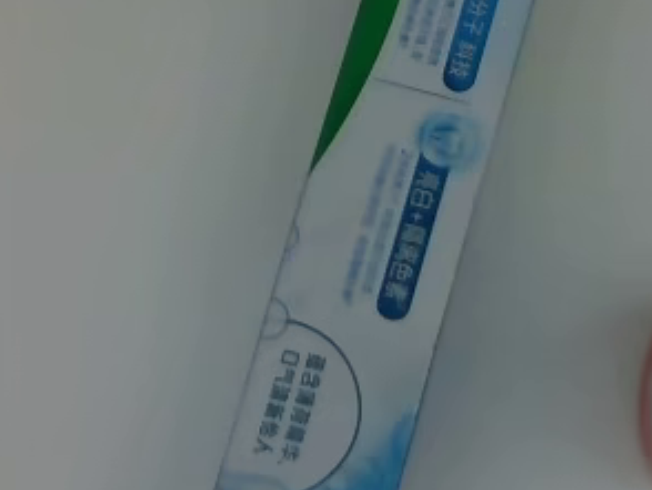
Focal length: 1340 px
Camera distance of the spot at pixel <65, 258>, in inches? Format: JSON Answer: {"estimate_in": 15.4}
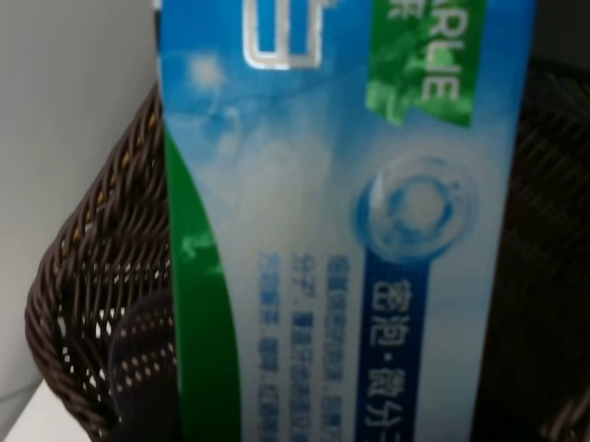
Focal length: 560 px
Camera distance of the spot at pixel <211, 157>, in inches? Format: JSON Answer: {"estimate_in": 3.0}
